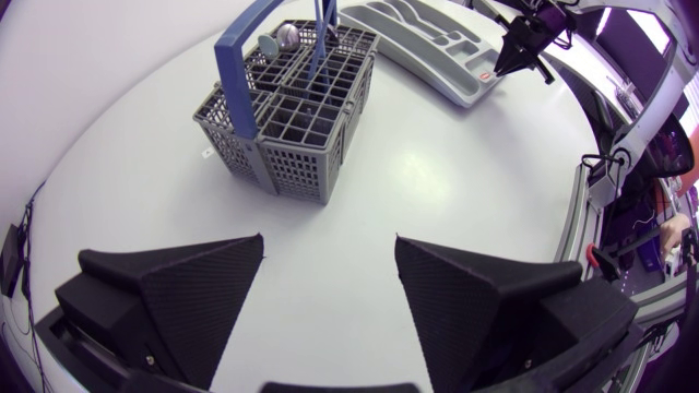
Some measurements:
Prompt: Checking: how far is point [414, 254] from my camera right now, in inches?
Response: Point [414, 254] has a depth from the camera of 3.4 inches.

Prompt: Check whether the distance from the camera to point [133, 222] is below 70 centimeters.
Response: Yes

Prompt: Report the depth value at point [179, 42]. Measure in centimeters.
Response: The camera sees point [179, 42] at a depth of 46.7 centimeters.

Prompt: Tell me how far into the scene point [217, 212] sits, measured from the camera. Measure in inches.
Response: From the lens, point [217, 212] is about 11.5 inches away.

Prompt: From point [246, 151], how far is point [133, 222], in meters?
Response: Point [246, 151] and point [133, 222] sit about 0.246 meters from each other.

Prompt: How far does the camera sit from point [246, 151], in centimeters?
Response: The z-distance from the camera to point [246, 151] is 22.0 centimeters.

